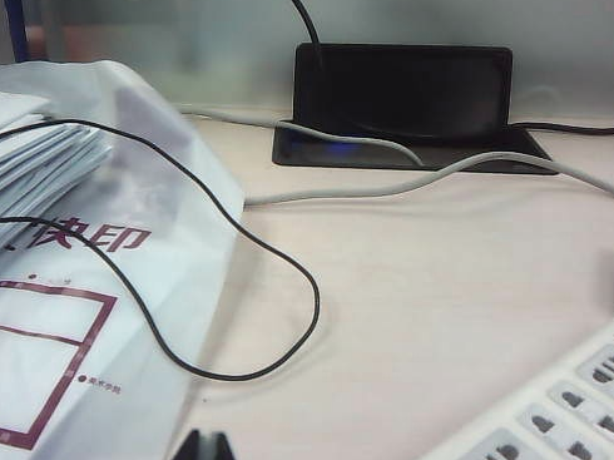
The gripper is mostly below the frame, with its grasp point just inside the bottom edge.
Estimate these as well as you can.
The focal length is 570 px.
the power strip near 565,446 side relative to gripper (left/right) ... right
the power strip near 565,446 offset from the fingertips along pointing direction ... 9.3 centimeters
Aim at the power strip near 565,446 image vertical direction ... down
